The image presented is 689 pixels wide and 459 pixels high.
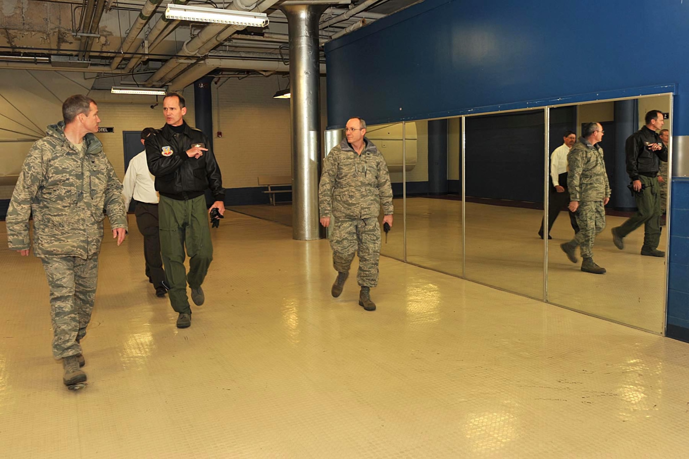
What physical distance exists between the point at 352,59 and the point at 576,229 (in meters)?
4.76

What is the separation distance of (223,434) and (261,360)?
3.54 ft

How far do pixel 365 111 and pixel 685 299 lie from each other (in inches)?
205

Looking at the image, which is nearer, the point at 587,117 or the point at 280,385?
the point at 280,385

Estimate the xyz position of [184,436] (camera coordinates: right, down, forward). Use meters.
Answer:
(-0.78, 1.02, 2.92)

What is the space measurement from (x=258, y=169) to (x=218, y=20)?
10369 mm

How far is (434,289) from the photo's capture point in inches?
236

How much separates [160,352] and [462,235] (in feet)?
11.6

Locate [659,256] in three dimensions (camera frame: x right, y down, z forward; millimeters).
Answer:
(2293, 196, 4340)

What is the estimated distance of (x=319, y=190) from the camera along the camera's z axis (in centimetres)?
507

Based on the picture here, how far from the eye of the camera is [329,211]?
201 inches

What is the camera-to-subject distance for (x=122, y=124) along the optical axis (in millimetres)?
15305

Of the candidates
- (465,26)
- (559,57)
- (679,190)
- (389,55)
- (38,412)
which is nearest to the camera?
(38,412)

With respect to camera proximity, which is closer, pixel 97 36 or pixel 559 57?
pixel 559 57

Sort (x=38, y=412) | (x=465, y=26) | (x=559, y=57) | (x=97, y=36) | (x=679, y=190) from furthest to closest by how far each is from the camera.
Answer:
1. (x=97, y=36)
2. (x=465, y=26)
3. (x=559, y=57)
4. (x=679, y=190)
5. (x=38, y=412)

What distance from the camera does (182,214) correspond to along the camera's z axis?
14.9 feet

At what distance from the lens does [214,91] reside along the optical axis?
1596 centimetres

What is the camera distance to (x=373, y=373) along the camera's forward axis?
371 centimetres

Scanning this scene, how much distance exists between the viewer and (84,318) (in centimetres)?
384

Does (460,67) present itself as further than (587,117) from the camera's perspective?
Yes

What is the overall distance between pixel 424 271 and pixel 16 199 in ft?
14.8

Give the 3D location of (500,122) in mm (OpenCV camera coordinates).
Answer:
(1532, -1055, 5867)

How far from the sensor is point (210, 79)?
15312 millimetres
